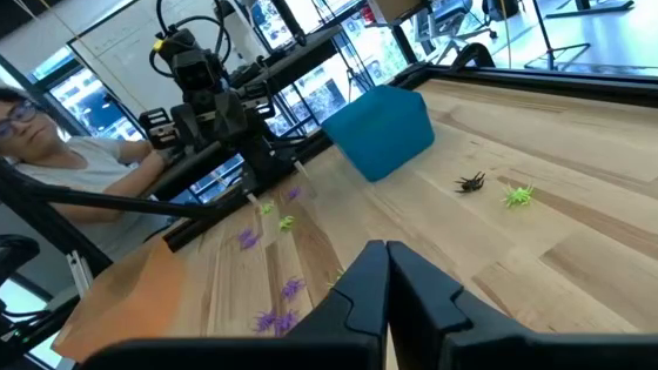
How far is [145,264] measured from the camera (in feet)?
1.903

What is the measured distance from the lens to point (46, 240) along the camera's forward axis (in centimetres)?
71.7

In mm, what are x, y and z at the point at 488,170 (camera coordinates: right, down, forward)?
(169, -15, 392)

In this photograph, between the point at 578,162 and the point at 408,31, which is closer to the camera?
the point at 578,162

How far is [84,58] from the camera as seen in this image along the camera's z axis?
286.7 cm

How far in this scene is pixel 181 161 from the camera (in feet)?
3.832

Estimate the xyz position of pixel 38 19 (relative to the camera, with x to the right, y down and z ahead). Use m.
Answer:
(-2.102, -1.199, 2.905)

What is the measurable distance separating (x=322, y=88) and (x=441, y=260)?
10.807 ft

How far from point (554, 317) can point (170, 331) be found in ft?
1.484

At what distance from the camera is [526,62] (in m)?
2.588

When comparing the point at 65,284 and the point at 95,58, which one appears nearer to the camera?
the point at 65,284

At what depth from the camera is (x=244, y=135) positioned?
71.5 centimetres

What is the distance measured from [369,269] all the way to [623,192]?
287 millimetres

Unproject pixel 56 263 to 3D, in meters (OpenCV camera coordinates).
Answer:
(-0.531, 0.155, 0.773)

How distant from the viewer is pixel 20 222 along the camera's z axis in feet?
2.434

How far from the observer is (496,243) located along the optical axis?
305mm

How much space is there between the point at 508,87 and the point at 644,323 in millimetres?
396

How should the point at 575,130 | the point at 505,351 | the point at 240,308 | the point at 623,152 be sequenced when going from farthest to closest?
the point at 240,308
the point at 575,130
the point at 623,152
the point at 505,351

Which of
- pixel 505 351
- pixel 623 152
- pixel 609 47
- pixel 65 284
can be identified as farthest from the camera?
pixel 609 47

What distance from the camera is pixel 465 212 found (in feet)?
1.178

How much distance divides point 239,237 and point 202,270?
7.4cm

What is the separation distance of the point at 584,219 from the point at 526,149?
0.412 feet

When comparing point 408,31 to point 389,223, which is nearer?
point 389,223
